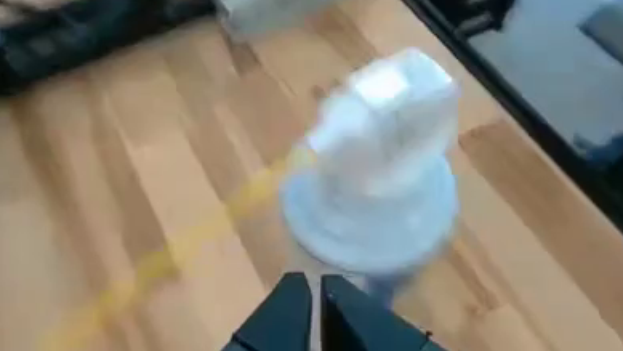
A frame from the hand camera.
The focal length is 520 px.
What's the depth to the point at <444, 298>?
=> I'd say 33.0cm.
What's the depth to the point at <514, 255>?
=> I'd say 34.6cm.
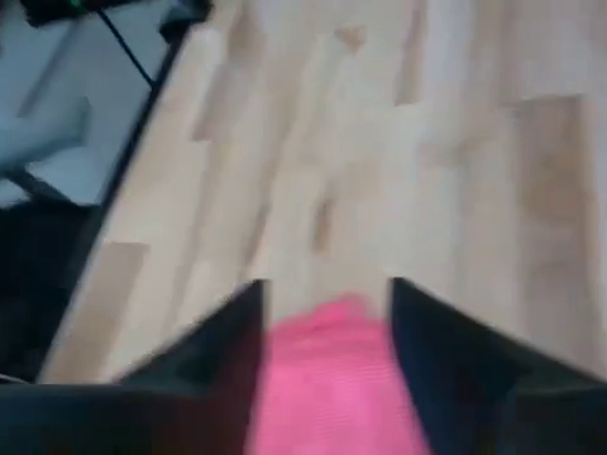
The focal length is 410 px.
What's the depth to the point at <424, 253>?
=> I'd say 22.5cm.
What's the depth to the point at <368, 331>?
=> I'd say 21.5cm.
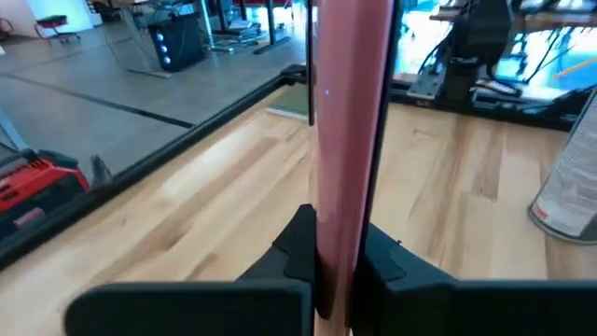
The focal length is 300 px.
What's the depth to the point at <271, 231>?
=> I'd say 35.8cm.
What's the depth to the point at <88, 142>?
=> I'd say 228.8cm.
